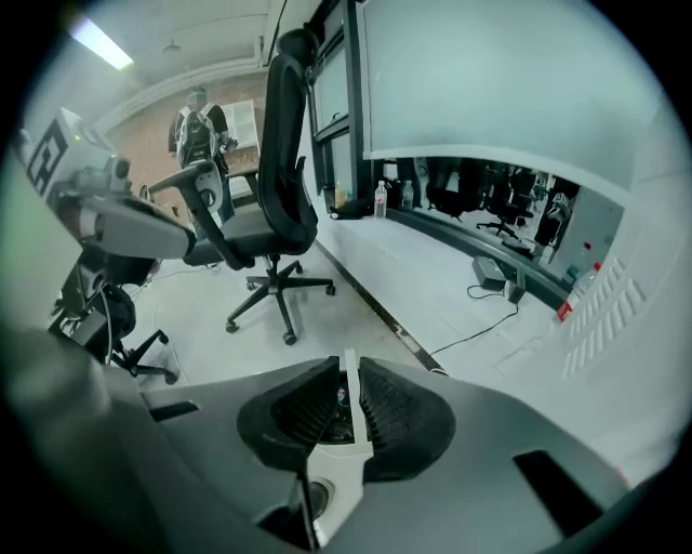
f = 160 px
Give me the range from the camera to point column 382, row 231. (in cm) The depth is 82.9 cm.
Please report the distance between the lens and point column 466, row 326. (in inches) 15.6 in, roughly.
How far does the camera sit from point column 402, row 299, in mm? Its depth is about 636 mm.
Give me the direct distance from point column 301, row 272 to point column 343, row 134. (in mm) Best guess: 1347 mm.
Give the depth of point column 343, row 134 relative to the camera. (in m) I'd say 1.251 m.
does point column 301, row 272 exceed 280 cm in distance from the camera no
